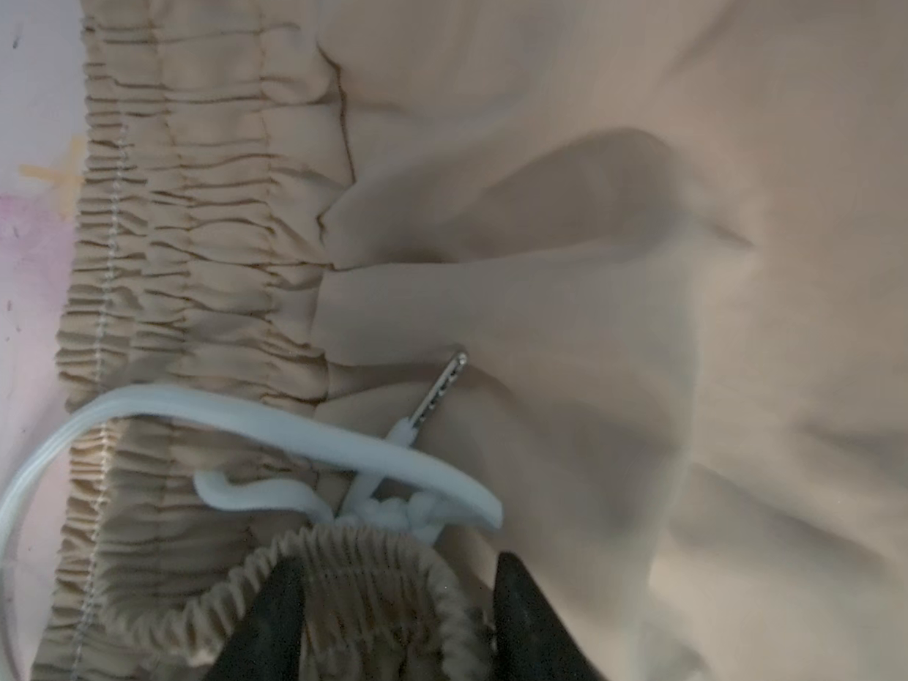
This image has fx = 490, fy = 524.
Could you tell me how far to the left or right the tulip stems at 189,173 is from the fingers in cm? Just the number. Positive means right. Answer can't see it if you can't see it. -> can't see it
